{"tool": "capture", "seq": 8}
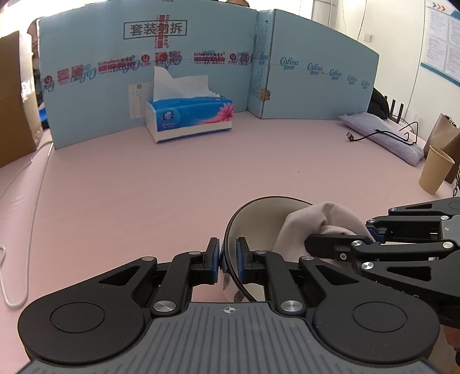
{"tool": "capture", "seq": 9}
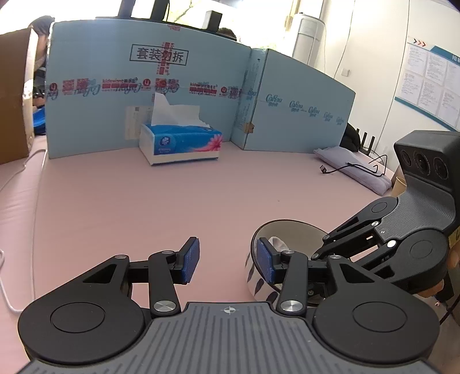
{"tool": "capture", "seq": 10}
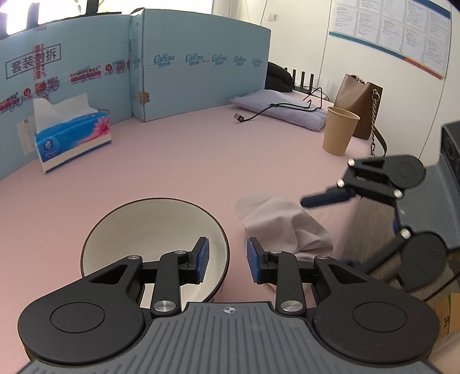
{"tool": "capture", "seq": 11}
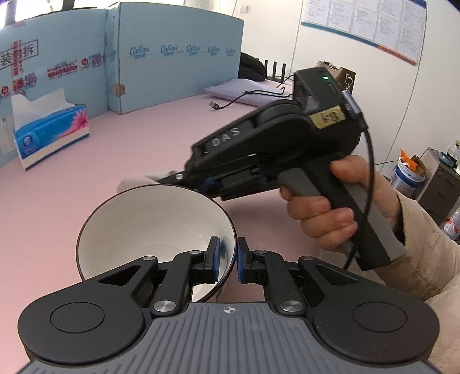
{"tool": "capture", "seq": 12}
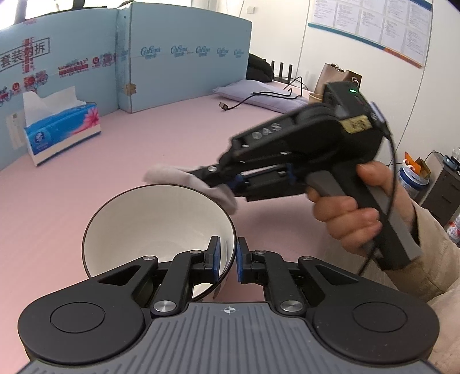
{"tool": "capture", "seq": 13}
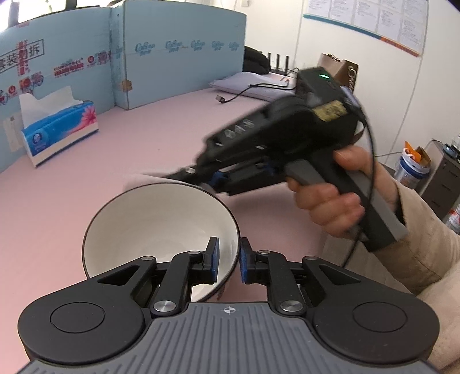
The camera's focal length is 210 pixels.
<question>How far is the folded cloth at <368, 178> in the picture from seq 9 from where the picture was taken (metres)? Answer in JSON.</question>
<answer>{"result_m": 0.562}</answer>
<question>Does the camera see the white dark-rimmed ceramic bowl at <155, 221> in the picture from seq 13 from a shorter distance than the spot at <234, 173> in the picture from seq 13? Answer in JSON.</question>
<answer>{"result": true}</answer>
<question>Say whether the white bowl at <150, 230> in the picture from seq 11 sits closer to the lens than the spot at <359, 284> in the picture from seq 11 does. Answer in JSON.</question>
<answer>{"result": false}</answer>
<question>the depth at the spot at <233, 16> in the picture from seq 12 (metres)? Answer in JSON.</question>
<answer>{"result_m": 0.519}</answer>
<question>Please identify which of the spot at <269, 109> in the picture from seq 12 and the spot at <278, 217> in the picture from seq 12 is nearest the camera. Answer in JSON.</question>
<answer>{"result": "spot at <278, 217> in the picture from seq 12"}</answer>
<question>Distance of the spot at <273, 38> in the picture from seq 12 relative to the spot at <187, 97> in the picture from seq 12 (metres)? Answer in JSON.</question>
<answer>{"result_m": 1.836}</answer>
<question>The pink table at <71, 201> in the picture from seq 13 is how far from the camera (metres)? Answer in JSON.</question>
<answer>{"result_m": 0.217}</answer>
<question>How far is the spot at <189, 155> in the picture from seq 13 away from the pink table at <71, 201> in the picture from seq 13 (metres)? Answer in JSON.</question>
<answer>{"result_m": 0.180}</answer>
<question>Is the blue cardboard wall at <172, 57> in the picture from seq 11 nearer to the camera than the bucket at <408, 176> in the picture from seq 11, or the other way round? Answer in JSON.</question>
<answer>{"result": "blue cardboard wall"}</answer>
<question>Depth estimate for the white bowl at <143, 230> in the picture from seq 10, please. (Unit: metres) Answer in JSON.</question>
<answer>{"result_m": 0.178}</answer>
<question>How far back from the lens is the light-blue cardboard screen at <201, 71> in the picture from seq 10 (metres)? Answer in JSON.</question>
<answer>{"result_m": 0.502}</answer>
